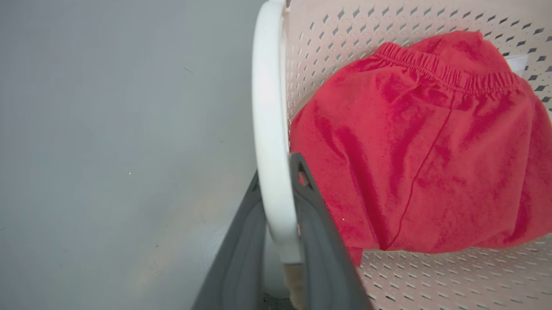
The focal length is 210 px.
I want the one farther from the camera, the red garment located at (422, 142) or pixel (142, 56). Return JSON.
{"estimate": "pixel (142, 56)"}

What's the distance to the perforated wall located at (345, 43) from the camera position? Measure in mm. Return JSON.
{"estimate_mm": 163}

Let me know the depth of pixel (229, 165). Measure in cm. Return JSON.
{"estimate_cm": 37}

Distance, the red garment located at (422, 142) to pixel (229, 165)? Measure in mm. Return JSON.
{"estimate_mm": 289}

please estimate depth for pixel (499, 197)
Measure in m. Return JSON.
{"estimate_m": 0.14}

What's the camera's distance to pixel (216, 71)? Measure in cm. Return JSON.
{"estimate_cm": 38}

